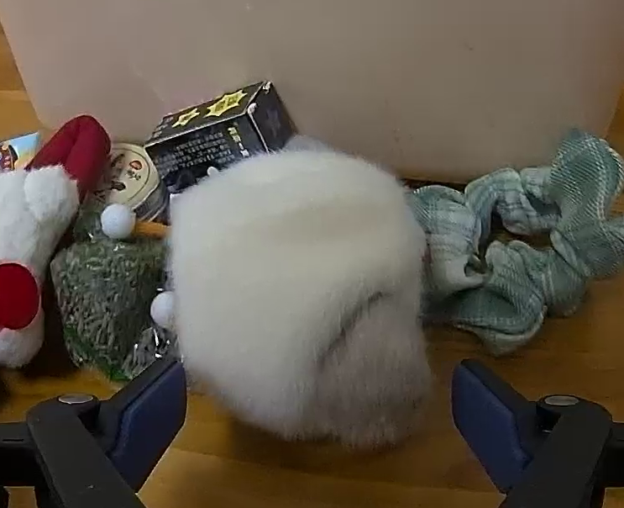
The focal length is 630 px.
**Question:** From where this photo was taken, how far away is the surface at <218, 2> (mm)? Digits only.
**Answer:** 200

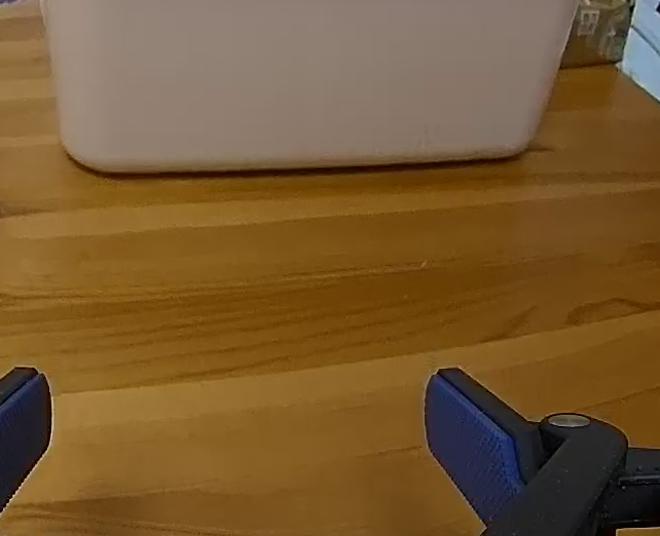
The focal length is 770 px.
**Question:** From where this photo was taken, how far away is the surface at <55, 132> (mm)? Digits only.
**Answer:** 402

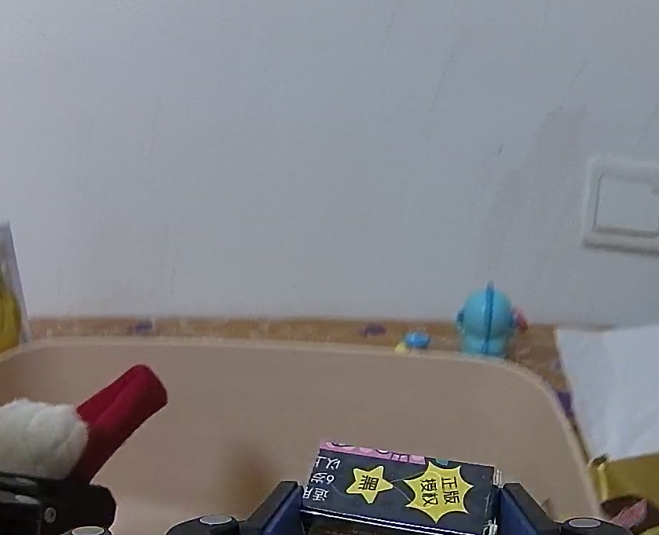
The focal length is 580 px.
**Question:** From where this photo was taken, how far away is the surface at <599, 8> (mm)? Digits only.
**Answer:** 456

